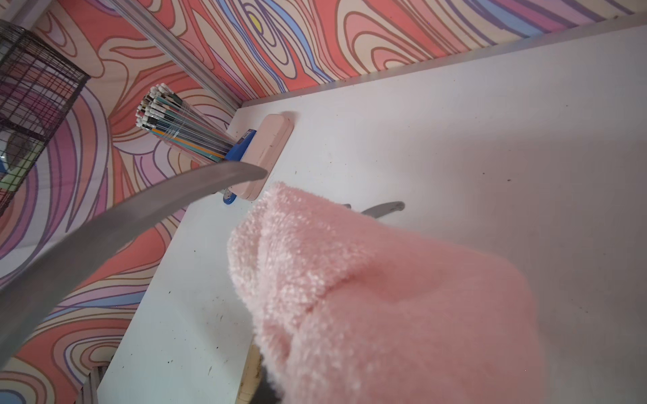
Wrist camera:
* **depth to the surface at (53, 189) (m):** 0.461
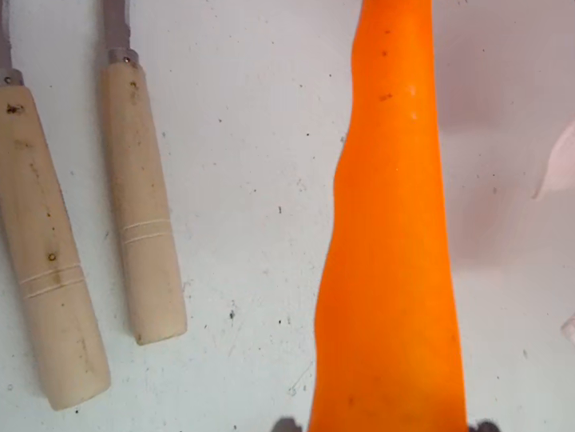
* **depth to the surface at (426, 177) (m):** 0.102
